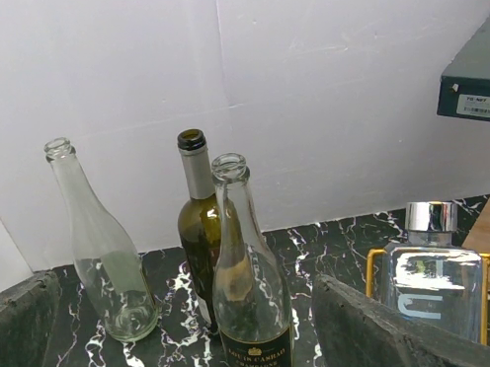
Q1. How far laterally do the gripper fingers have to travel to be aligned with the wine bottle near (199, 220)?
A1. Right by 1.2 centimeters.

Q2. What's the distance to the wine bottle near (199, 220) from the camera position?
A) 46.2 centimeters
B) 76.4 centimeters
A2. A)

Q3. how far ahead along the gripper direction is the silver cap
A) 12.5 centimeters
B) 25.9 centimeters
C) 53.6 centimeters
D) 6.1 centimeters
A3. A)

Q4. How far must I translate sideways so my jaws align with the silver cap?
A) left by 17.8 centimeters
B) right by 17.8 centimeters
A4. B)

